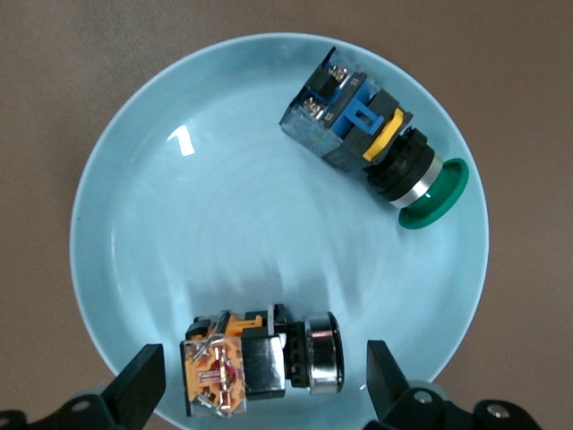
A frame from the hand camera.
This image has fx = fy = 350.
**Question:** What is the depth value of pixel (310, 397)?
**Answer:** 17.4 cm

**Question:** Need to know how much deeper pixel (524, 335) is than pixel (135, 111).
**Answer:** 5.1 cm

**Question:** How far from the camera would you say the light blue plate at (180, 233) is?
**Answer:** 16.2 cm

**Question:** How far back from the lens is pixel (358, 118)?
**Answer:** 13.3 cm

**Question:** What's the distance to pixel (420, 124) from the camera position?
**Answer:** 16.0 cm

